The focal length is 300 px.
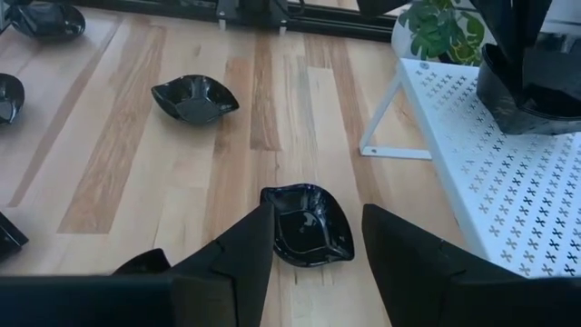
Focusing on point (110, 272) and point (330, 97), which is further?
point (330, 97)

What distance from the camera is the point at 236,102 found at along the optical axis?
0.386m

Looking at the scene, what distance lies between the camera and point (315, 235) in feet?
0.952

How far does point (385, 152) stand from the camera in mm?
402

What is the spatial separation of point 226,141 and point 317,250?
0.588 feet

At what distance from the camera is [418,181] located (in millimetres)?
384

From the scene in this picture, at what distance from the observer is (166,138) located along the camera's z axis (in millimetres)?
361

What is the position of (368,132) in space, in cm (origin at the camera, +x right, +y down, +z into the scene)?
(9.8, -4.1, 37.3)

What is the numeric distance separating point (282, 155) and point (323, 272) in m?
0.150

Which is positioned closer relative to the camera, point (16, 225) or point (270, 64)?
point (16, 225)

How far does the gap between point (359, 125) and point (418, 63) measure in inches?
5.71

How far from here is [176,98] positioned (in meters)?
0.374

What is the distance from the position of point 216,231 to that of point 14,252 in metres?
0.172

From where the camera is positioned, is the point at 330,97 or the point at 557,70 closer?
the point at 557,70

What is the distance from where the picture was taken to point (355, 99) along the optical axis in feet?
1.513

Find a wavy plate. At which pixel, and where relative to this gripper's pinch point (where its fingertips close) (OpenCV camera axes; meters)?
[307, 223], offset (0.007, 0.041, 0.188)

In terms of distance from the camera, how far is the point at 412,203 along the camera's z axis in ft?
1.187

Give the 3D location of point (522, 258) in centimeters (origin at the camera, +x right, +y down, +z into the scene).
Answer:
(14.3, 5.8, 18.0)
